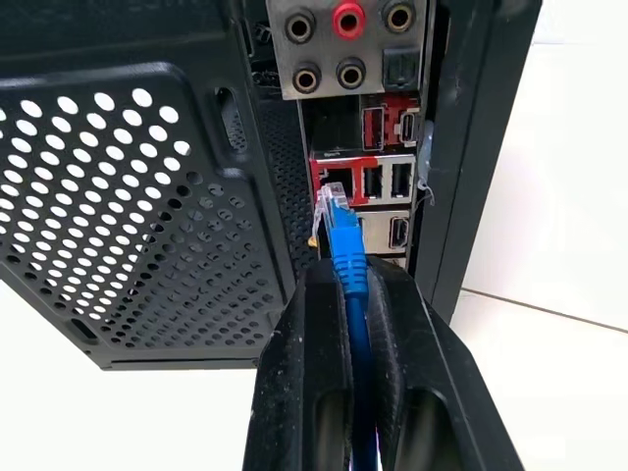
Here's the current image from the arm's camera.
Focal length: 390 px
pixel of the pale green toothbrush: not in frame
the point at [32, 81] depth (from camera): 9.6 cm
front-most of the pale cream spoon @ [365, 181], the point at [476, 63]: not in frame
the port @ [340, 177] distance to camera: 12.1 cm
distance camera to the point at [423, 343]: 6.4 cm
